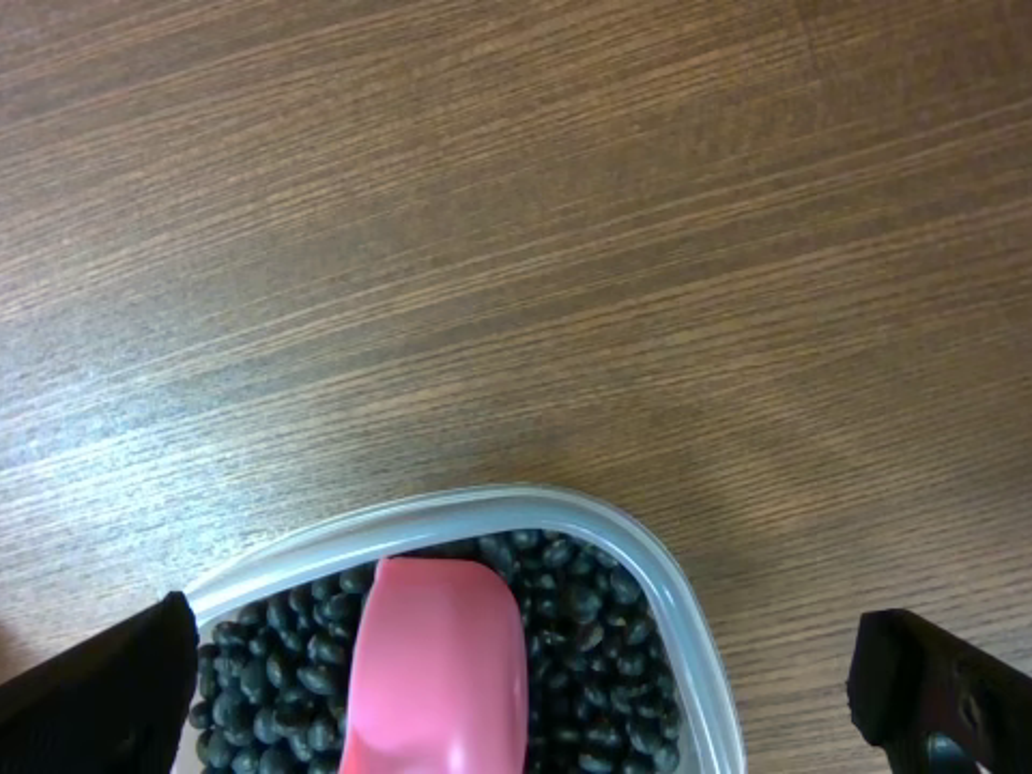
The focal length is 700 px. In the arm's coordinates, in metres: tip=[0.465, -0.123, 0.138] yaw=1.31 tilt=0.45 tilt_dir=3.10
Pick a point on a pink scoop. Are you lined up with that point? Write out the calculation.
Pink scoop: pixel (439, 667)
Going straight down, the gripper lands at: (569, 529)
Error right in the picture ~ -0.030 m
Error up in the picture ~ -0.033 m
Picture right, in the arm's axes = (cos(yaw), sin(yaw)) = (cos(1.31), sin(1.31)) = (0.258, 0.966)
Picture up, in the arm's axes = (-sin(yaw), cos(yaw)) = (-0.966, 0.258)
Move = error right * picture right + error up * picture up = -0.030 * (0.258, 0.966) + (-0.033) * (-0.966, 0.258) = (0.024, -0.037) m
Target = tip + move = (0.465, -0.123) + (0.024, -0.037) = (0.489, -0.160) m
Distance to move = sqrt(0.024**2 + (-0.037)**2) = 0.044 m
Lined up (within 0.02 m)? 0.044 >= 0.02, so no
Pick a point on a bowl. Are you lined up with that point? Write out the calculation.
Bowl: pixel (405, 525)
Going straight down, the gripper lands at: (569, 529)
Error right in the picture ~ -0.041 m
Error up in the picture ~ 0.001 m
Picture right, in the arm's axes = (cos(yaw), sin(yaw)) = (cos(1.31), sin(1.31)) = (0.258, 0.966)
Picture up, in the arm's axes = (-sin(yaw), cos(yaw)) = (-0.966, 0.258)
Move = error right * picture right + error up * picture up = -0.041 * (0.258, 0.966) + 0.001 * (-0.966, 0.258) = (-0.012, -0.039) m
Target = tip + move = (0.465, -0.123) + (-0.012, -0.039) = (0.453, -0.162) m
Distance to move = sqrt((-0.012)**2 + (-0.039)**2) = 0.041 m
Lined up (within 0.02 m)? 0.041 >= 0.02, so no
